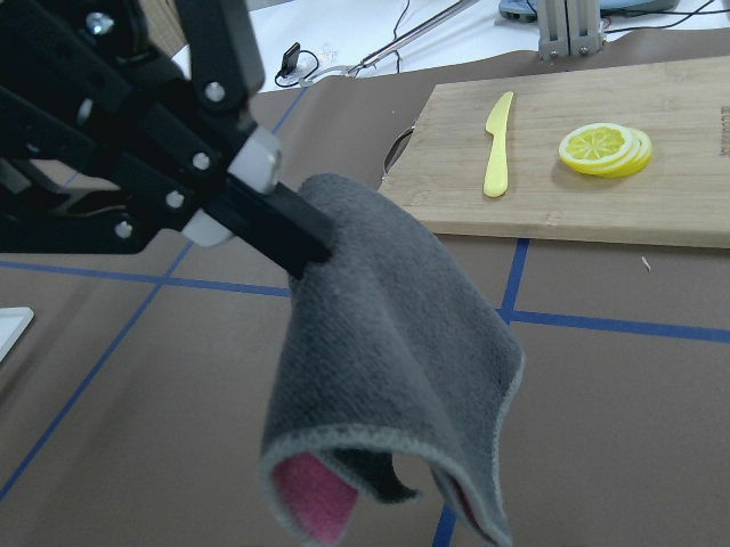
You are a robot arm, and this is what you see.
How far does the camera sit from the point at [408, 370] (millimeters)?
154
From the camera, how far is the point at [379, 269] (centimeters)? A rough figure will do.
18
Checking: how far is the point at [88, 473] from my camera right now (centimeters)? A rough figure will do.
46
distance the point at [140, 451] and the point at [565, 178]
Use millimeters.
441
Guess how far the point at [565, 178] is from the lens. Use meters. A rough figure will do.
0.47
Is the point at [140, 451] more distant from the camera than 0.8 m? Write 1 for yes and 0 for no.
0
